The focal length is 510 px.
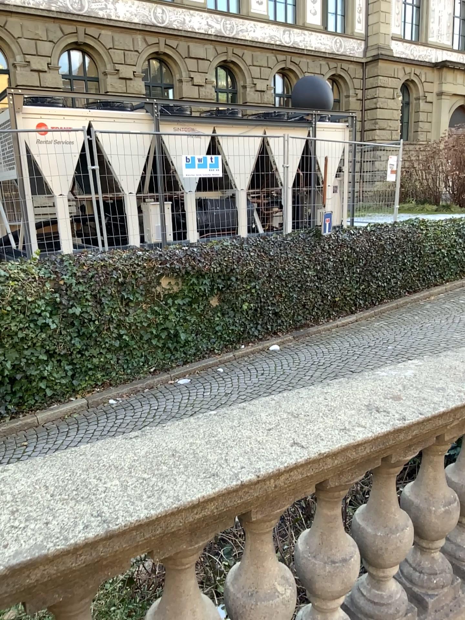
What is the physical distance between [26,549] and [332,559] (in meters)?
0.99

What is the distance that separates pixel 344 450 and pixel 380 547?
0.60m

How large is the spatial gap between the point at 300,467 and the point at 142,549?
38 centimetres

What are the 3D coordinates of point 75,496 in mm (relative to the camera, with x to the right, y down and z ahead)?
(-292, 361, 958)

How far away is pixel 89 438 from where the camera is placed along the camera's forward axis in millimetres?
1201

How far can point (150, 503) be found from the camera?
96 cm

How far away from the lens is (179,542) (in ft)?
3.73

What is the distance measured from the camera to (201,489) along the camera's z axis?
1.02 m

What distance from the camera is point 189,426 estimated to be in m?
1.26

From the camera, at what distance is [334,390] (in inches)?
60.7

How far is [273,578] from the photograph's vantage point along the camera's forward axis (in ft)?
4.48

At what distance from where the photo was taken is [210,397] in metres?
1.51

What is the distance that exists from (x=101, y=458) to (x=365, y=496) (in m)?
0.93

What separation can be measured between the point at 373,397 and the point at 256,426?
410 mm

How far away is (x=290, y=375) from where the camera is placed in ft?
5.67

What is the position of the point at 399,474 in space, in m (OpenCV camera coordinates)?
(0.58, 0.59, 1.77)

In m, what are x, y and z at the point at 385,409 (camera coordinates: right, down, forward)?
(0.42, 0.29, 1.40)
